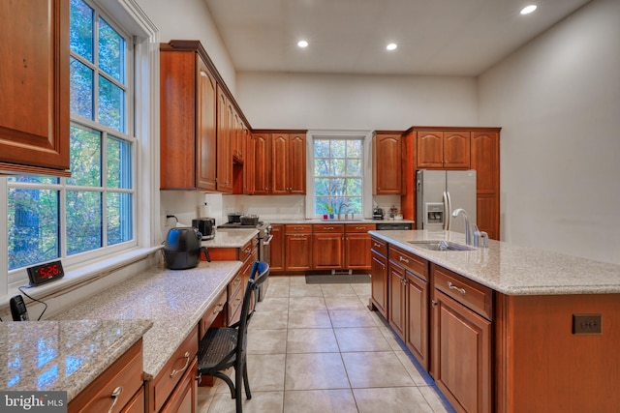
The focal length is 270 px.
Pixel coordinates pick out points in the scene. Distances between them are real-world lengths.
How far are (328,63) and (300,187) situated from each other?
85.0 inches

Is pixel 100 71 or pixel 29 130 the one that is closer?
pixel 29 130

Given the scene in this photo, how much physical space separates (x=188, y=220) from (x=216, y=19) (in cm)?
265

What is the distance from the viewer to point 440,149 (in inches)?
177

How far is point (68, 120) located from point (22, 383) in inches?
27.3

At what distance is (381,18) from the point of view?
351 centimetres

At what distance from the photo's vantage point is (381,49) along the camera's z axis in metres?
4.25

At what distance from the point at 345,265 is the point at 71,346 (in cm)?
414

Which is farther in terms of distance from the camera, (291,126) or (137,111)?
(291,126)

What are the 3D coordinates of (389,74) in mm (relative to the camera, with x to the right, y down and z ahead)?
(1493, -2461, 5113)

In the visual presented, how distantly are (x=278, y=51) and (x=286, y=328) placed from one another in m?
3.97

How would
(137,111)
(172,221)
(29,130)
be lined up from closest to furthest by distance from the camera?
1. (29,130)
2. (137,111)
3. (172,221)

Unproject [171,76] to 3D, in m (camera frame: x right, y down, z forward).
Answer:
(-1.04, -0.98, 2.06)

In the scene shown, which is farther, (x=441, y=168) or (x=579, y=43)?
(x=441, y=168)

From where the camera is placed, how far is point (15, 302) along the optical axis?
2.92 feet

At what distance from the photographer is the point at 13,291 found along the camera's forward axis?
1043 millimetres

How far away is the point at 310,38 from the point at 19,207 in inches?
153

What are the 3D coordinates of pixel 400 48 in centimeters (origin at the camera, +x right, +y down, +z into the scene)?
(140, -244, 424)

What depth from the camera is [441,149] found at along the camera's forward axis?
4.49 m

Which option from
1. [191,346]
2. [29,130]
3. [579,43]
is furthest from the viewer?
[579,43]

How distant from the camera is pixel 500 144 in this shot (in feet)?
15.0

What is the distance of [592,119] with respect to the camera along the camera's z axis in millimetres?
3117

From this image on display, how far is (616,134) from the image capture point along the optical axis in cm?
289
